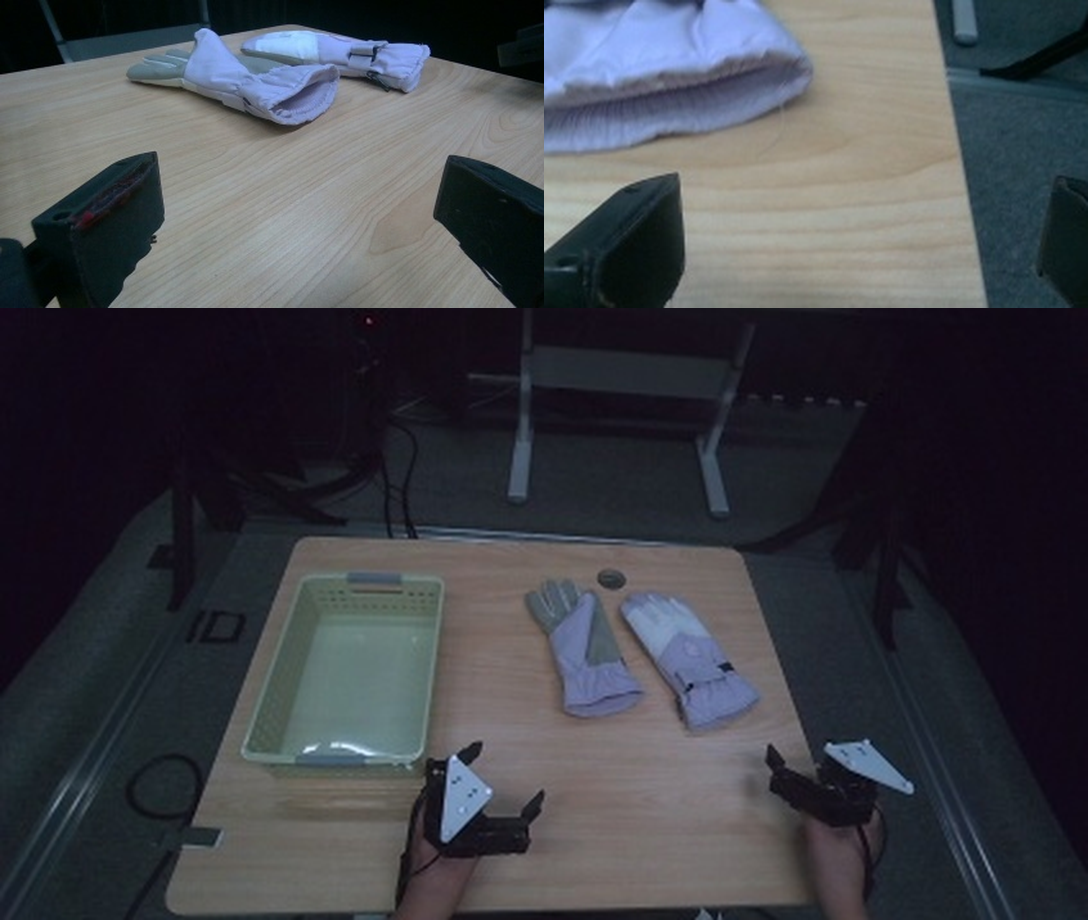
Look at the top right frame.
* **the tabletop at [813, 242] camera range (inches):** 5.6
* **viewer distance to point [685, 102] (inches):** 6.6
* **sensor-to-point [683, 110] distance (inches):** 6.6
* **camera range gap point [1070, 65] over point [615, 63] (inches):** 48.3
